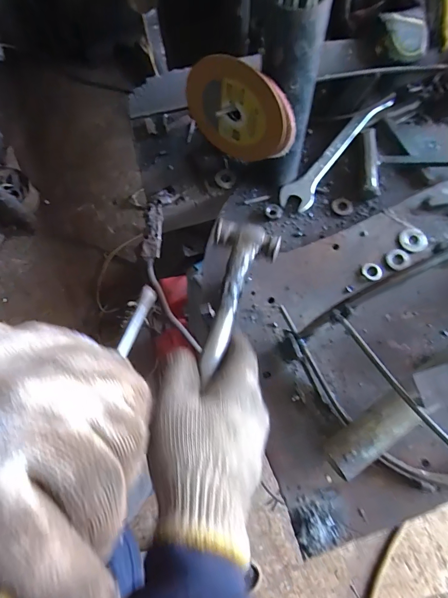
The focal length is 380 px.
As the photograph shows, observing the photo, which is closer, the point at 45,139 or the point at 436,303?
the point at 436,303

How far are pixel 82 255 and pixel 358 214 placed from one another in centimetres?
110.5

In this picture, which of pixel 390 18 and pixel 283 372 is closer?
pixel 283 372

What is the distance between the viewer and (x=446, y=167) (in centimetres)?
46.1

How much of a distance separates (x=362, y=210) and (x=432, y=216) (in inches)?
3.02

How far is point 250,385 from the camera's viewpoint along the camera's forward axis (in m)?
0.274

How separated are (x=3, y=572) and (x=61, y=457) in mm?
36

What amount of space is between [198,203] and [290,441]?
0.302 meters

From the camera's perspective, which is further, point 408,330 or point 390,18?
point 390,18

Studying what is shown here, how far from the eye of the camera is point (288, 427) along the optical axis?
0.363m

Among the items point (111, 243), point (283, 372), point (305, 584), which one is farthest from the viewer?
point (111, 243)

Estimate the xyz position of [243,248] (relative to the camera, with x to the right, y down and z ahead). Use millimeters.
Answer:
(18, -47, 349)

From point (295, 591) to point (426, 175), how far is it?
1.102 m

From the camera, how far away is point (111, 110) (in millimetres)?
1560

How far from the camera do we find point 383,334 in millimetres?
388

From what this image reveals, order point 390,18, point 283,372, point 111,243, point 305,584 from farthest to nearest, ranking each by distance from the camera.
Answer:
1. point 111,243
2. point 305,584
3. point 390,18
4. point 283,372

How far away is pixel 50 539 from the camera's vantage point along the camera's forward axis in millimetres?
130

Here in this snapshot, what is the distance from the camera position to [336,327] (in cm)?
38.9

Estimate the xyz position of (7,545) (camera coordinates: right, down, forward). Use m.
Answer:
(-0.071, 0.080, 0.123)

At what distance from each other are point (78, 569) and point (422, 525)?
1.260 meters

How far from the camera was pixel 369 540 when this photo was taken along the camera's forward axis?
108.4cm

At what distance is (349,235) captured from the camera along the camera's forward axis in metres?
0.426

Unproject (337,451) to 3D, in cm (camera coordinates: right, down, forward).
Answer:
(9.2, 12.2, 30.4)
